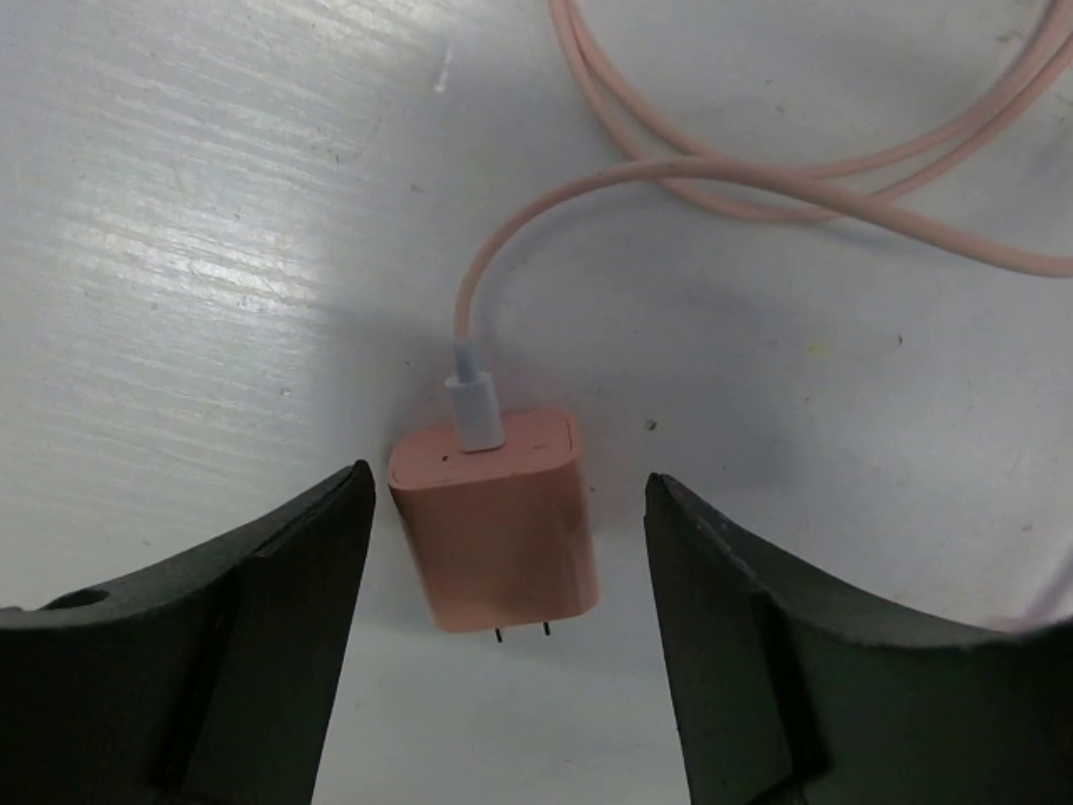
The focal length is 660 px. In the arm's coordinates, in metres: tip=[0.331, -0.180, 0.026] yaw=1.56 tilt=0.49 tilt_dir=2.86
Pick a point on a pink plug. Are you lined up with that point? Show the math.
Pink plug: pixel (498, 522)
Spot straight below the gripper: (507, 484)
Error right in the picture ≈ -0.004 m
Error up in the picture ≈ -0.001 m
Picture right, in the arm's axes = (cos(yaw), sin(yaw)) = (cos(1.56), sin(1.56)) = (0.011, 1.000)
Picture up, in the arm's axes = (-sin(yaw), cos(yaw)) = (-1.000, 0.011)
Move = error right · picture right + error up · picture up = -0.004 · (0.011, 1.000) + (-0.001) · (-1.000, 0.011) = (0.001, -0.004) m
Target = tip + move = (0.331, -0.180) + (0.001, -0.004) = (0.332, -0.184) m
Distance to move = √(0.001² + (-0.004)²) = 0.004 m
Lined up (within 0.02 m)? 0.004 < 0.02, so yes
